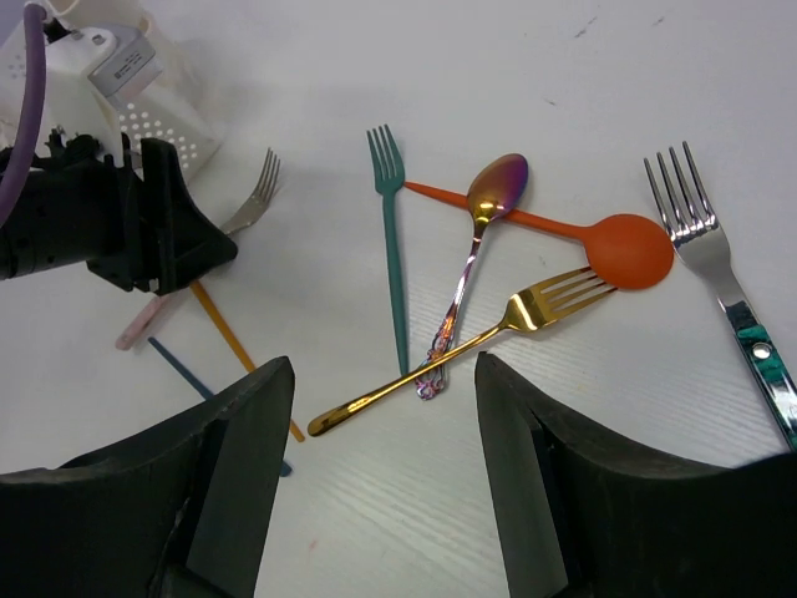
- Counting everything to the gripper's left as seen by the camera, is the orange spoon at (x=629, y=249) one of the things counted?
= no
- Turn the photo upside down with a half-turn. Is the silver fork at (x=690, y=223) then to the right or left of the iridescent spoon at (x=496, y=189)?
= left
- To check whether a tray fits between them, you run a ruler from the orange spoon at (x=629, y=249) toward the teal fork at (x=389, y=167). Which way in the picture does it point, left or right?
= left
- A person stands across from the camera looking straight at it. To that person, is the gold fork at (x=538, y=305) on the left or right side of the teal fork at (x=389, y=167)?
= left
